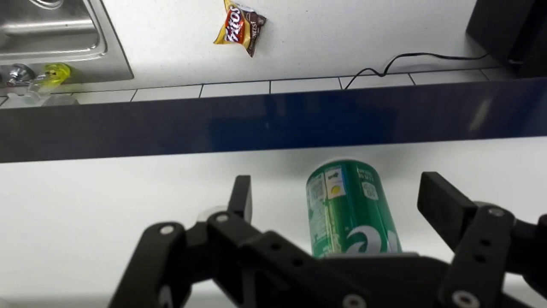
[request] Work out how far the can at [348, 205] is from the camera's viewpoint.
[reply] 19.7cm
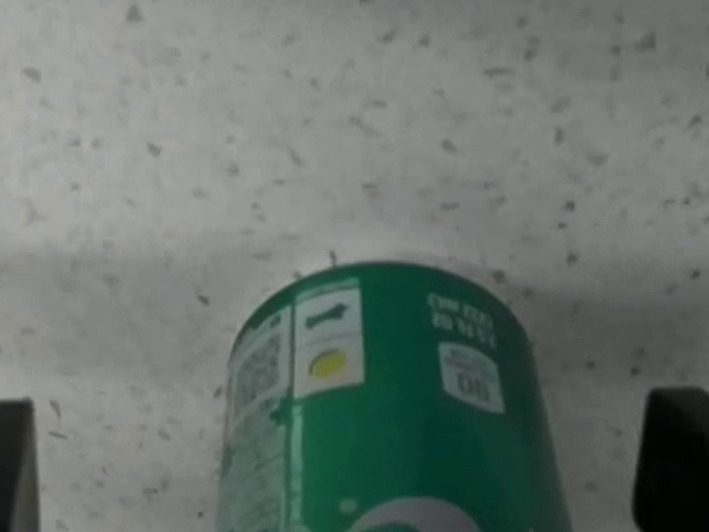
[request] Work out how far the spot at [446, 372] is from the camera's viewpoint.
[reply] 18.9cm
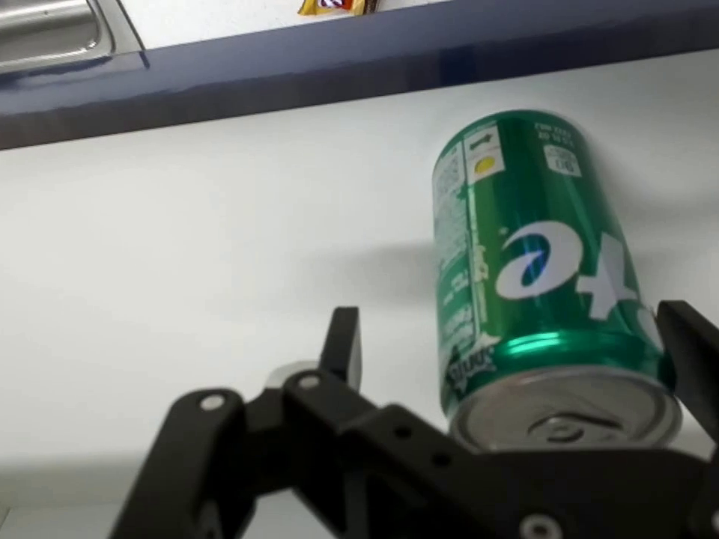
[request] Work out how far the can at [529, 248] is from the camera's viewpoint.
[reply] 13.7cm
